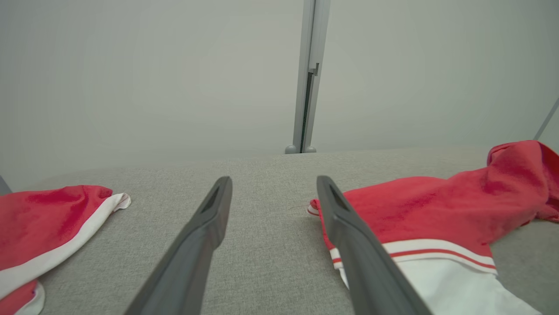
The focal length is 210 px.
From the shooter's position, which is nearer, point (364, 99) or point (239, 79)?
point (239, 79)

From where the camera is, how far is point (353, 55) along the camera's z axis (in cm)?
62.0

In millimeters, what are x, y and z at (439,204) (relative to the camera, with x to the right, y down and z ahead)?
(172, 39, 224)

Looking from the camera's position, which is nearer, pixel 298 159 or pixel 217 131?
pixel 298 159

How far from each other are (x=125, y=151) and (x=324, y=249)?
2.310ft

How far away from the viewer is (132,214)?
0.26 m

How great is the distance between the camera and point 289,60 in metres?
0.61

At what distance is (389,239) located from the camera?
0.660ft

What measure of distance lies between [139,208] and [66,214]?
2.82 inches

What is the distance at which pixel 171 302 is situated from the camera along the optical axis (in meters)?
0.06

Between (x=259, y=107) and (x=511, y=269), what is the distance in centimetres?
62.5

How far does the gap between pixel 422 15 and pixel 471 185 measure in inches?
23.27

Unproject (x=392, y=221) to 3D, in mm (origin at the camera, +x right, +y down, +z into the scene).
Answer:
(112, 54, 211)

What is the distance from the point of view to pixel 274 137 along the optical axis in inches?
28.70

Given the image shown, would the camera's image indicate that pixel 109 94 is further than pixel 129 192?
Yes

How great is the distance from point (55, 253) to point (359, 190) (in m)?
0.31

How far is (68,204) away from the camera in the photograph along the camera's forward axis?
235mm

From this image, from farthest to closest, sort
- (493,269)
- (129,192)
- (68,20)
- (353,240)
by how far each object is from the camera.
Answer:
1. (68,20)
2. (129,192)
3. (493,269)
4. (353,240)

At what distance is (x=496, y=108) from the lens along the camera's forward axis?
0.79 meters

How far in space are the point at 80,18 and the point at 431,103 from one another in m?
1.06

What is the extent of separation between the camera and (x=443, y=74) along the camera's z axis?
688mm

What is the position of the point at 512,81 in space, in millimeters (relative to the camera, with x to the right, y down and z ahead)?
(866, -321, 739)

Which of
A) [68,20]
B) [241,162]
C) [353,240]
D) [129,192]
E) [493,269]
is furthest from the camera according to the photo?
[68,20]
